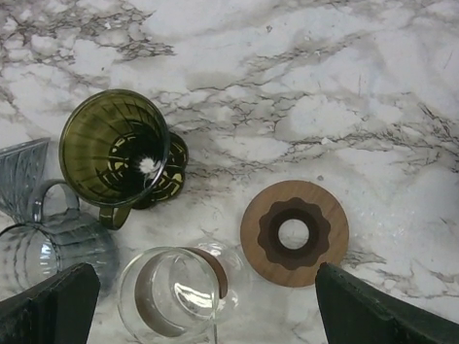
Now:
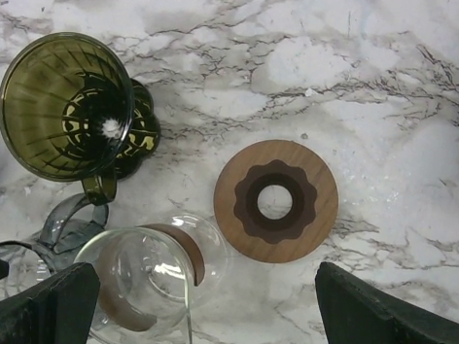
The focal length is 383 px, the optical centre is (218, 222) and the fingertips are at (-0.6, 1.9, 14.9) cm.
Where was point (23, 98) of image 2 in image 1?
[79, 140]
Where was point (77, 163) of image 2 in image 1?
[120, 194]
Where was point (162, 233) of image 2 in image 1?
[193, 253]
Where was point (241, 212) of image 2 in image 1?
[264, 241]
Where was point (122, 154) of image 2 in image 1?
[156, 187]
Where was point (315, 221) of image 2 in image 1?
[328, 251]
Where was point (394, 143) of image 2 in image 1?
[399, 185]
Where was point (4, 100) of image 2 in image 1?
[64, 141]
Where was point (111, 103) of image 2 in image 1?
[148, 146]
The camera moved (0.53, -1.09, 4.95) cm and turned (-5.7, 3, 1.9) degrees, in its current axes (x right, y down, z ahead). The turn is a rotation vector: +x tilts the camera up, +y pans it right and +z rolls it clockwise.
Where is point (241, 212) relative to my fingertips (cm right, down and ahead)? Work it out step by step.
In image 1: (264, 241)
Lens distortion: small
Corrected for the turn = (264, 241) rotated by (5.7, -3, -1.9) degrees = (244, 202)
Parallax in y = 202 - 212 = -10 px
Pixels from centre = 202 - 222 = -20 px
Depth = (focal length * move down - pixels from centre * move ahead) / parallax = (383 * (-1.09) - (-20) * 4.95) / (-10) = (-417.47 - (-99)) / (-10) = -318.47 / (-10) = 31.8 cm
Right of the camera = (x - centre x) * depth / focal length = (241 - 218) * 31.8 / 383 = 1.9 cm
Down from the camera = (y - centre y) * depth / focal length = (212 - 222) * 31.8 / 383 = -0.8 cm
From the fingertips = (right, down, depth) - fingertips = (1.9, -0.8, 31.8) - (-0.6, 1.9, 14.9) = (2.5, -2.7, 16.9) cm
Between the fingers? no
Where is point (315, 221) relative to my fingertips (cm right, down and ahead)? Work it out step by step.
In image 1: (328, 251)
Lens distortion: small
Corrected for the turn = (328, 251) rotated by (5.7, -3, -1.9) degrees = (307, 209)
Parallax in y = 209 - 221 = -12 px
Pixels from centre = 209 - 222 = -13 px
Depth = (focal length * move down - pixels from centre * move ahead) / parallax = (383 * (-1.09) - (-13) * 4.95) / (-12) = (-417.47 - (-64.35)) / (-12) = -353.12 / (-12) = 29.4 cm
Right of the camera = (x - centre x) * depth / focal length = (315 - 218) * 29.4 / 383 = 7.4 cm
Down from the camera = (y - centre y) * depth / focal length = (221 - 222) * 29.4 / 383 = -0.1 cm
From the fingertips = (right, down, depth) - fingertips = (7.4, -0.1, 29.4) - (-0.6, 1.9, 14.9) = (8.0, -2.0, 14.5) cm
Between the fingers? no
